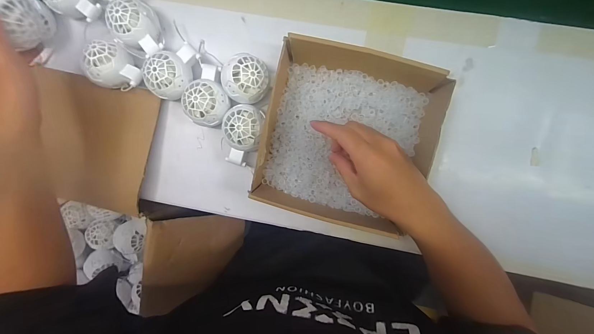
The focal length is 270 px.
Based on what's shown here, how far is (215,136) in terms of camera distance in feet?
1.36

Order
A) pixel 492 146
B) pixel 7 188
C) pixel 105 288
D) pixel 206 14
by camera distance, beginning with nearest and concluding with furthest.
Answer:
pixel 7 188
pixel 105 288
pixel 206 14
pixel 492 146

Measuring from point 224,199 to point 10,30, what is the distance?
302mm

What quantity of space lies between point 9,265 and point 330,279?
1.379ft

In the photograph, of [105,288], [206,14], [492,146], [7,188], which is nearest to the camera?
[7,188]

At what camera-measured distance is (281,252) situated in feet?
1.56

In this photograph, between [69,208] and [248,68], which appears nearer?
[248,68]

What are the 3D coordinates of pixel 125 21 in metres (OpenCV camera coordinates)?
(-0.222, -0.188, 0.355)

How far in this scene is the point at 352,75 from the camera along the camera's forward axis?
37.2cm

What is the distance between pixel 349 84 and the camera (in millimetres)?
374

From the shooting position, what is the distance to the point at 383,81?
372 mm

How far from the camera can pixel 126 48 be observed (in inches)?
15.02

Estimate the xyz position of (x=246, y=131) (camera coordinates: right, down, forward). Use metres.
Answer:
(-0.064, -0.045, 0.350)

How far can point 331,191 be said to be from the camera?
0.39 meters

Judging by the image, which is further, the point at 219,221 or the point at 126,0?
the point at 219,221

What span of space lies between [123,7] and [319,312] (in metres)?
0.45

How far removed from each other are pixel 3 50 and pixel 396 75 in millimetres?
446

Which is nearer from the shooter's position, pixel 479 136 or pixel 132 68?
pixel 132 68

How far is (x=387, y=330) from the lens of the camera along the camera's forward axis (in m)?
0.31

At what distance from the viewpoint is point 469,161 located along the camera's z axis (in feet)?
1.77

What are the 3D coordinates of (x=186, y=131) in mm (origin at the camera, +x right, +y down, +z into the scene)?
(-167, -53, 414)

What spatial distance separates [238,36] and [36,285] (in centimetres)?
40.5

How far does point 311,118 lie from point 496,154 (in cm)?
35.4
